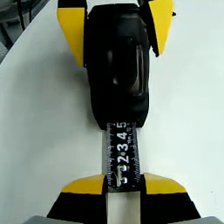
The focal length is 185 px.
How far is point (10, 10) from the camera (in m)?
1.234
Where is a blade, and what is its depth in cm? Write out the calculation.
Position in the image: (122, 150)
Edge pixels: (107, 157), (138, 157)
Span in pixels = 138 − 107 = 31 px
Real span ≈ 2.2 cm
Depth = focal length × real span ÷ span in pixels = 185 × 2.2 ÷ 31 = 13.1 cm
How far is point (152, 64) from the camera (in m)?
0.212
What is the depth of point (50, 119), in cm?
16.4
